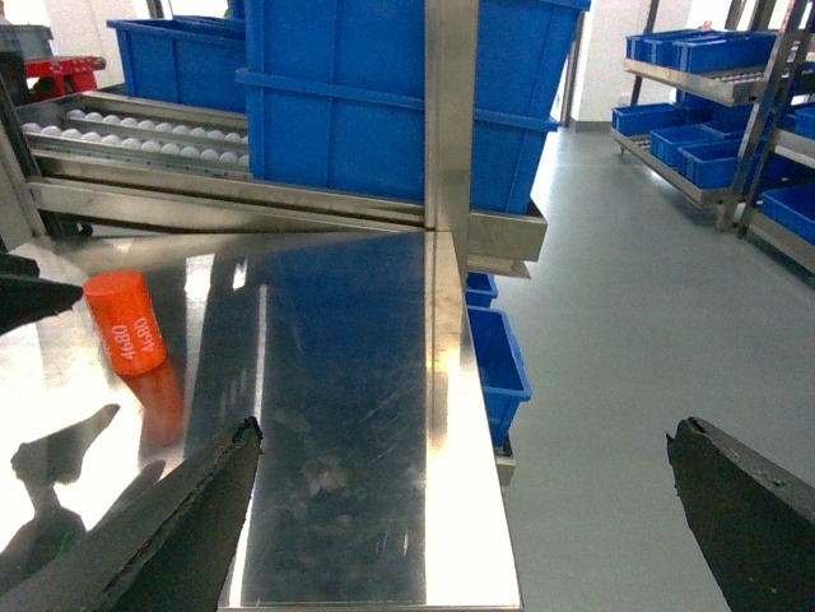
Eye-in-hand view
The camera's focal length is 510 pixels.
- Compared with the small blue crate at (490,324), is the orange capacitor further right or left in the photo?
- left
- The orange capacitor stays put while the small blue crate at (490,324) is moved to it. Is that move closer to the camera or farther from the camera?
- closer
